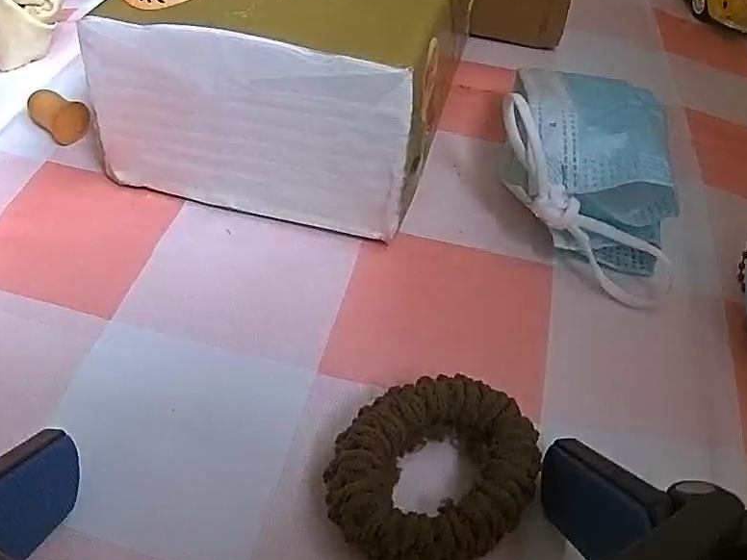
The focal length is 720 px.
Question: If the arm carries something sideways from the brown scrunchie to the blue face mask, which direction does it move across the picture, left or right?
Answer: Right

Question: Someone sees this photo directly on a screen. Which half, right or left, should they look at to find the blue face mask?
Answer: Right

